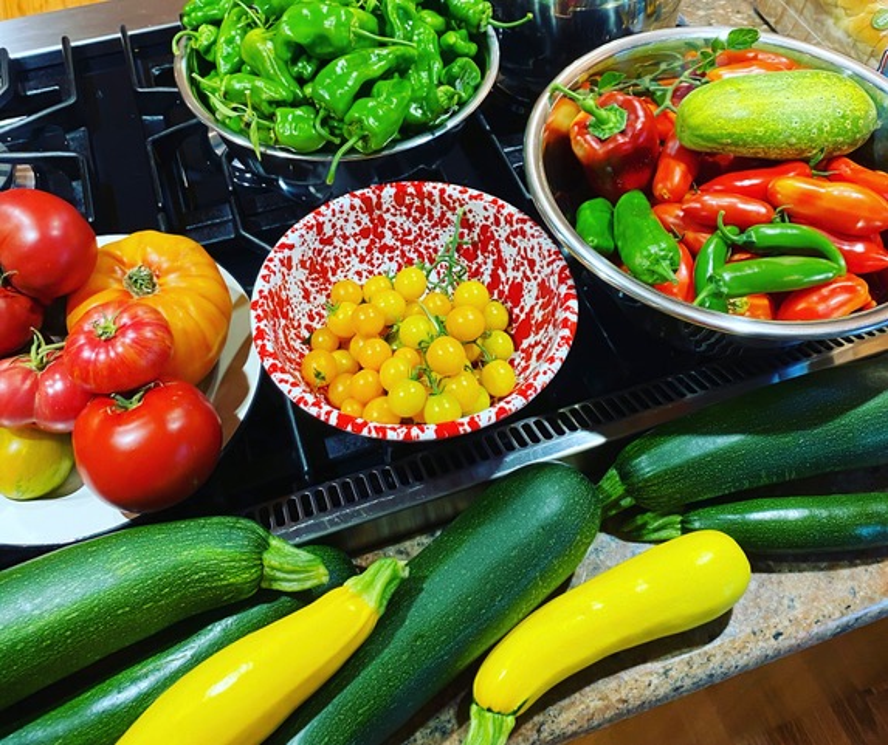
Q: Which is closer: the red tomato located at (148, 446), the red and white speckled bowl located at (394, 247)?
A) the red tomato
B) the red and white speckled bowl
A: A
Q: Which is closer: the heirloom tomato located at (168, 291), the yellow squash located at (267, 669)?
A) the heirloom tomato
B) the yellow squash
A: B
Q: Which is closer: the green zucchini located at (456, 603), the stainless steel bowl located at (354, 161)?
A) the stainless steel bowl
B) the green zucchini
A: B
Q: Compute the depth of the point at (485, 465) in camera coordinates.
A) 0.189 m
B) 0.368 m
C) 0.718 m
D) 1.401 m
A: C
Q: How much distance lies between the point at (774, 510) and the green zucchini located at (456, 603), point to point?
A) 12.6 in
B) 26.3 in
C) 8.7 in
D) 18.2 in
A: C
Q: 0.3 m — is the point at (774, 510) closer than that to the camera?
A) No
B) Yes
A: A
